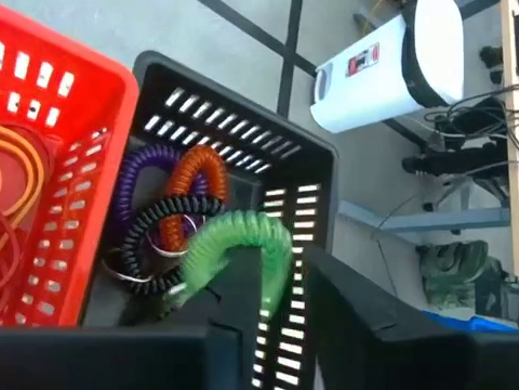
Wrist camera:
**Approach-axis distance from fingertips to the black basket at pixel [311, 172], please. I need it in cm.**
9 centimeters

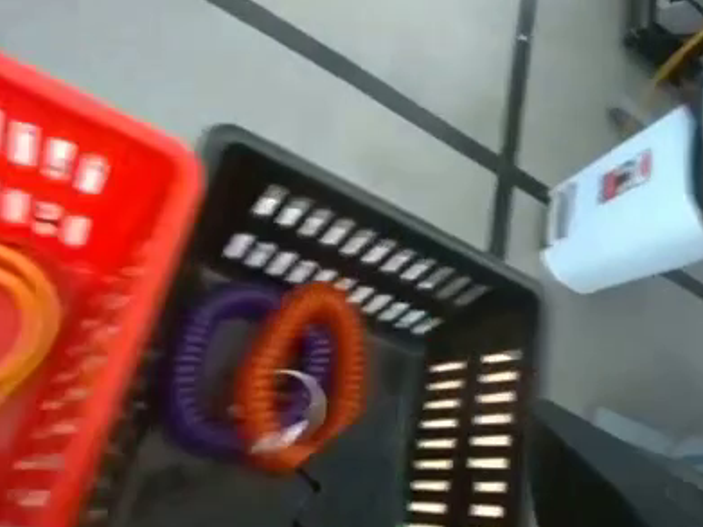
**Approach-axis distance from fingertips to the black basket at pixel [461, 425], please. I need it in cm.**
7 centimeters

